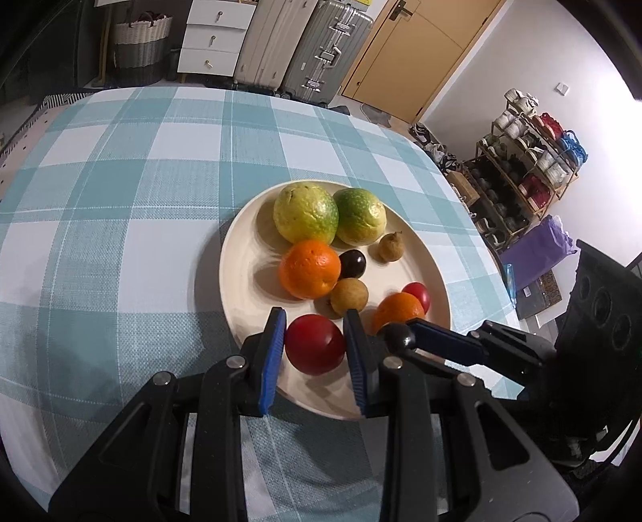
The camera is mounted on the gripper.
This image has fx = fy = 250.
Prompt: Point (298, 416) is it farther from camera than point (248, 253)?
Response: No

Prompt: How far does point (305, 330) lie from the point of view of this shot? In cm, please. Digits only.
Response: 10.5

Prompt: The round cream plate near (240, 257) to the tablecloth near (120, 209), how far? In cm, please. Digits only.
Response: 10.9

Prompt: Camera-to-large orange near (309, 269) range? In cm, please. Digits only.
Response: 14.4

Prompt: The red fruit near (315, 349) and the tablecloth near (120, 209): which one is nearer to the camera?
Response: red fruit

